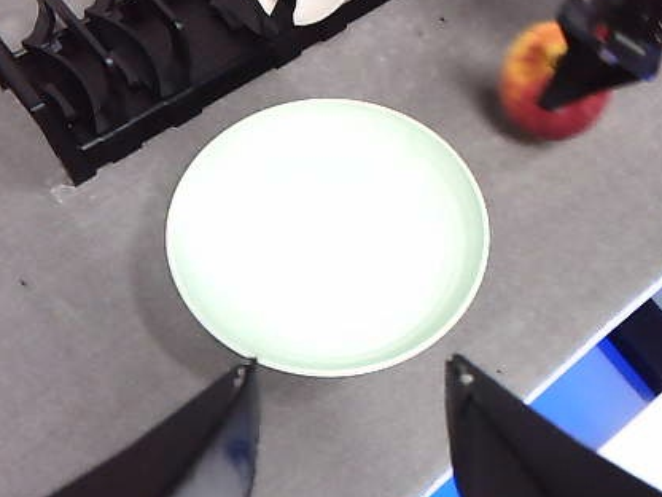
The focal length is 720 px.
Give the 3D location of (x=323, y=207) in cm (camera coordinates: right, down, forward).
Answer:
(-0.5, -2.7, 48.1)

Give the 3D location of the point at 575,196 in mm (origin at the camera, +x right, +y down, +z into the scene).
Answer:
(168, -36, 491)

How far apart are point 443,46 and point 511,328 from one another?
0.23 m

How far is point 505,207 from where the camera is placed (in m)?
0.49

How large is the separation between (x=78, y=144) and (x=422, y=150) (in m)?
0.23

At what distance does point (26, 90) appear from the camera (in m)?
0.43

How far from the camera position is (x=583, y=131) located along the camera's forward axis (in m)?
0.52

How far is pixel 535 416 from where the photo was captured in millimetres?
104

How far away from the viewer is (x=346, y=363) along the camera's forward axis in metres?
0.42

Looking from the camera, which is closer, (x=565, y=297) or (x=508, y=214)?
(x=565, y=297)

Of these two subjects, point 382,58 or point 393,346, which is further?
point 382,58

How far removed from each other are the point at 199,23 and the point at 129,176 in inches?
5.59

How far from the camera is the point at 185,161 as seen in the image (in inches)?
19.96

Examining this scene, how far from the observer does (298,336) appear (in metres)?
0.44

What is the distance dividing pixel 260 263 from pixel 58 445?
15.6cm

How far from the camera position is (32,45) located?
520mm

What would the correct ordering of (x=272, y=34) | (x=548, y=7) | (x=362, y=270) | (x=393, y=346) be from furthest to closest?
(x=548, y=7)
(x=272, y=34)
(x=362, y=270)
(x=393, y=346)

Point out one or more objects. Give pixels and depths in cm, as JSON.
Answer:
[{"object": "apple", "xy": [527, 83], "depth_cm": 47.9}, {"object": "rack", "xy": [137, 43], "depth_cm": 52.1}]
